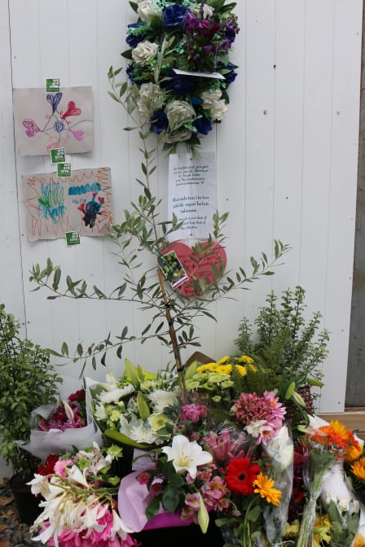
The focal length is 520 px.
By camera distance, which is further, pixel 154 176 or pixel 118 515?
pixel 154 176

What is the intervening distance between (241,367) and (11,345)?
1.01 metres

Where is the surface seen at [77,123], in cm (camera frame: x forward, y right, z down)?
(234, -46, -66)

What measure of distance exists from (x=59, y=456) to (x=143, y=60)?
5.31ft

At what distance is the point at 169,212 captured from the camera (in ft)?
7.82

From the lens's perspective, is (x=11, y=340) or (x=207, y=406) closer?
(x=207, y=406)

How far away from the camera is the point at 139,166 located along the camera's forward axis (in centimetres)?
239

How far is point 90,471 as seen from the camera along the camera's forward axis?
6.04 ft

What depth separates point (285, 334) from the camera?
2.17m

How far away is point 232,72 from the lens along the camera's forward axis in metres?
2.27

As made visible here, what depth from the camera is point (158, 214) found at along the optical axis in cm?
234

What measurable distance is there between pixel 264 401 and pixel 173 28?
1.49 m

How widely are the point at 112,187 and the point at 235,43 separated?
838mm

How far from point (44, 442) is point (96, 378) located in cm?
49

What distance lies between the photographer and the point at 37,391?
89.1 inches

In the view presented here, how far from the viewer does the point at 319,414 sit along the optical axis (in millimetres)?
2566

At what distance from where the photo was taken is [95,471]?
1.84 metres

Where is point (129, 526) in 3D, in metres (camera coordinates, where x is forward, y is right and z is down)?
(1.73, -0.18, 0.86)

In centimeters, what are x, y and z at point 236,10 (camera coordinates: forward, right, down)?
(234, 24, -115)

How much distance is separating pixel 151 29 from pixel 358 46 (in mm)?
943

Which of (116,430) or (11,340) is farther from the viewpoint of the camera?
(11,340)
